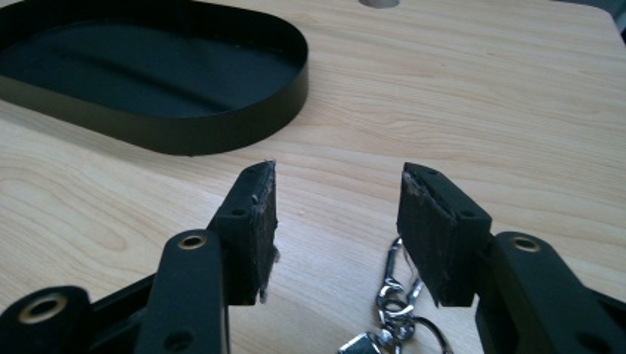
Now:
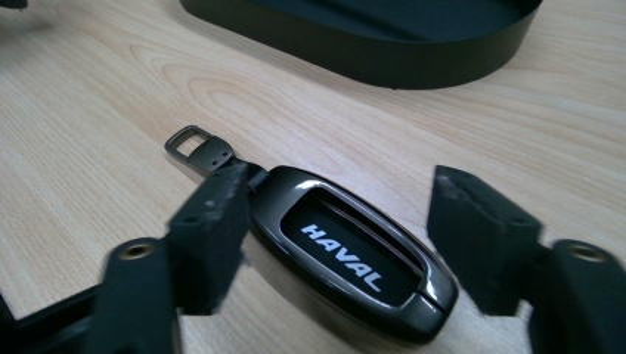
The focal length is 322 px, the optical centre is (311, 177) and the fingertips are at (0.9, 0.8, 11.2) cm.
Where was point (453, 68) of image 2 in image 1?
[241, 132]
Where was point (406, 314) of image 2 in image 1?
out of view
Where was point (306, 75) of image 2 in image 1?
[108, 152]
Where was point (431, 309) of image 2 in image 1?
out of view
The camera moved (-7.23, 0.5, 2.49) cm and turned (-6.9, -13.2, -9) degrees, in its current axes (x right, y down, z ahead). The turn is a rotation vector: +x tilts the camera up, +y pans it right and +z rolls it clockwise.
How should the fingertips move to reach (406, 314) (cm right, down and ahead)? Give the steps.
Match in image 1: out of view, so can't triangulate
Depth by eye ≈ 10.2 cm
Right of the camera = (x − centre x) × depth ÷ focal length = (406 − 311) × 10.2 ÷ 322 = 3.0 cm
Down from the camera = (y − centre y) × depth ÷ focal length = (314 − 177) × 10.2 ÷ 322 = 4.3 cm
Offset = (right, down, depth) − fingertips = (3.0, 4.3, 10.2) − (0.9, 0.8, 11.2) = (2.1, 3.5, -1.0) cm
Between the fingers? no
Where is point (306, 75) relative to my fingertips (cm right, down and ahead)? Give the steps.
Match in image 1: (108, 152)
Lens distortion: small
Without the rotation = (108, 152) rotated by (6.9, 13.2, 9) degrees = (205, 94)
Disparity in x = 205 − 306 = -101 px
Pixels from centre = 205 − 311 = -106 px
Depth = (focal length × move right − pixels from centre × move ahead) ÷ disparity = (322 × (-7.23) − (-106) × 2.49) ÷ (-101) = (-2328.06 − (-263.94)) ÷ (-101) = -2064.12 ÷ (-101) = 20.4 cm
Right of the camera = (x − centre x) × depth ÷ focal length = (306 − 311) × 20.4 ÷ 322 = -0.3 cm
Down from the camera = (y − centre y) × depth ÷ focal length = (75 − 177) × 20.4 ÷ 322 = -6.5 cm
Offset = (right, down, depth) − fingertips = (-0.3, -6.5, 20.4) − (0.9, 0.8, 11.2) = (-1.2, -7.3, 9.2) cm
Between the fingers? no
